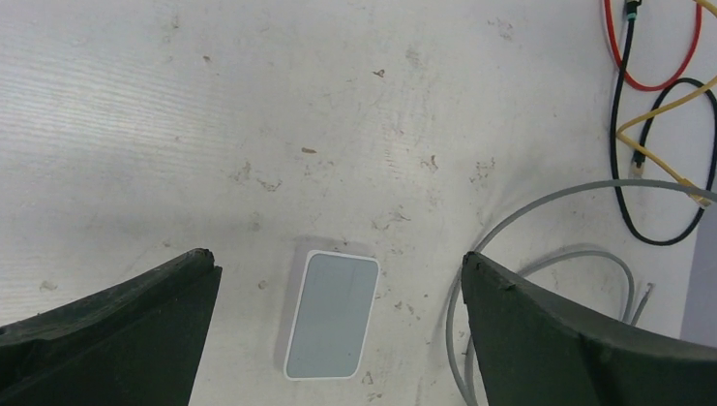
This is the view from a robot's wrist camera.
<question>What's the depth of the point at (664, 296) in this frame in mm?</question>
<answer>661</answer>
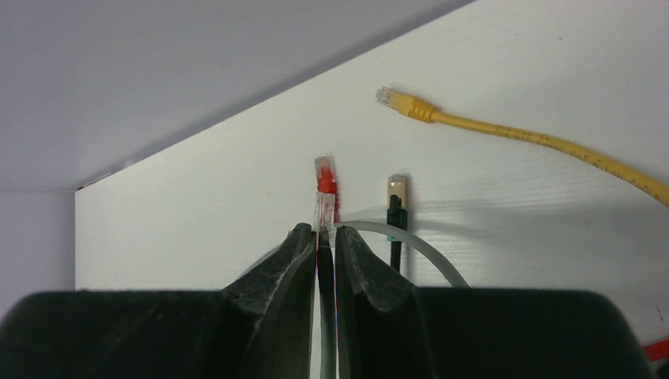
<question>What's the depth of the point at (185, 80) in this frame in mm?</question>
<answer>296</answer>
